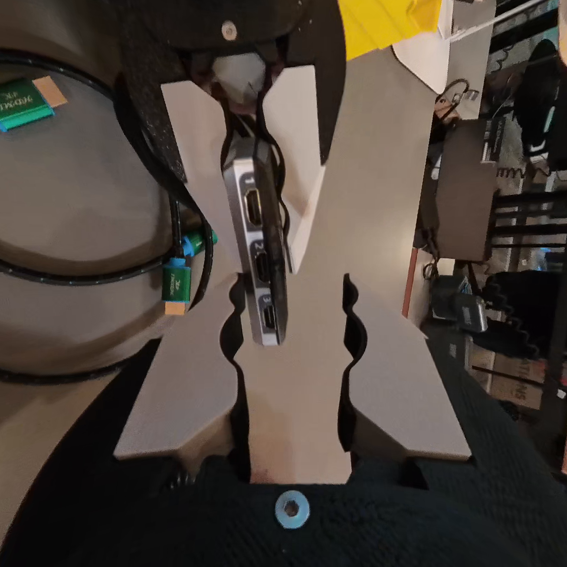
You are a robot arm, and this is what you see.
Comparing how far pixel (60, 123) and pixel (518, 200) are from the camera, the nearer is pixel (60, 123).
The distance from the camera to pixel (457, 219) comes out to 53.5 cm.
A string stretched from pixel (479, 436) to pixel (60, 123) would measure 25.4 cm.
Taking depth into account, pixel (318, 274) and pixel (518, 200) are 195.3 cm apart.
From where the picture was taken, pixel (318, 274) is about 34.4 cm away.
From the camera's viewpoint, the farther of pixel (182, 500) and pixel (33, 109) is pixel (33, 109).
Taking depth into account, pixel (33, 109) and pixel (182, 500) are 21.3 cm apart.
